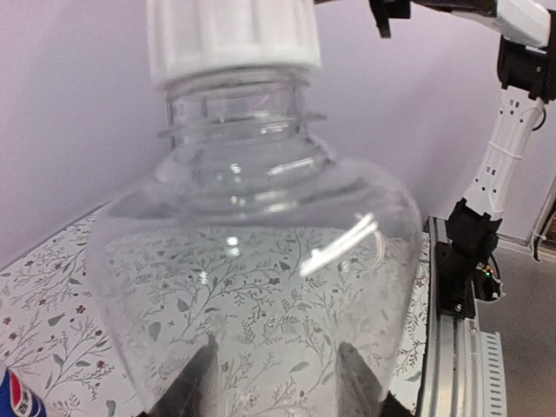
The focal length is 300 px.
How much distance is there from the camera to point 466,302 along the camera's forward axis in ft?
1.320

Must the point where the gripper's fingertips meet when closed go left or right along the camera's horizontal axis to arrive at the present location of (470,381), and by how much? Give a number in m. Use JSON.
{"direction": "right", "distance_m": 0.256}

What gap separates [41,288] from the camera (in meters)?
0.382

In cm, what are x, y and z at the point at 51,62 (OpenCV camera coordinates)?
(-44.7, -28.5, 42.8)

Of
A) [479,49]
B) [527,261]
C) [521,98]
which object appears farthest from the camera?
[527,261]

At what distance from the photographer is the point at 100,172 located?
630mm

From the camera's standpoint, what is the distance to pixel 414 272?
0.475 metres

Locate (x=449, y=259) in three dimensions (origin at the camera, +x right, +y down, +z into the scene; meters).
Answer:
(0.300, 0.094, 0.444)

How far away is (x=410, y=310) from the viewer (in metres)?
0.403

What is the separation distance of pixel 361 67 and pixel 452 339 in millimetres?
539

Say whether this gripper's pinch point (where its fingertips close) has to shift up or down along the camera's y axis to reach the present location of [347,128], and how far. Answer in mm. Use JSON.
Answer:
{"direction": "up", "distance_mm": 223}

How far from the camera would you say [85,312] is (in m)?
0.362

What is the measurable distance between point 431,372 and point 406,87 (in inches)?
20.69

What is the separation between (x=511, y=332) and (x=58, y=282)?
2.484 feet

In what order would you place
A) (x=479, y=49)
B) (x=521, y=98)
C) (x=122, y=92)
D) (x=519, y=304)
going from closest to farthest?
(x=521, y=98) → (x=519, y=304) → (x=479, y=49) → (x=122, y=92)

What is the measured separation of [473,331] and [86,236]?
717mm

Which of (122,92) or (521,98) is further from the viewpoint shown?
(122,92)

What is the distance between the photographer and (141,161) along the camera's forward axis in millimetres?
752

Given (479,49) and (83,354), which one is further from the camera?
(479,49)

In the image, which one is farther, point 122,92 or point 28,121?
point 122,92

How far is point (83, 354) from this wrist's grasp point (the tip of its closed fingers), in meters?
0.357

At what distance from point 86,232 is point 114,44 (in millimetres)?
434

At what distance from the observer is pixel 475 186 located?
1.213 feet

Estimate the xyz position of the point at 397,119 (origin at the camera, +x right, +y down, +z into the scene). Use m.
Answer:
(0.263, -0.183, 0.584)

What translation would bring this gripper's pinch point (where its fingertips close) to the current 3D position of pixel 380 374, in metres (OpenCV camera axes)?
(0.133, 0.163, 0.222)

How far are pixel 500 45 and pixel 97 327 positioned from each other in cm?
69.4

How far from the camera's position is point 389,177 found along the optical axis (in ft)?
2.107
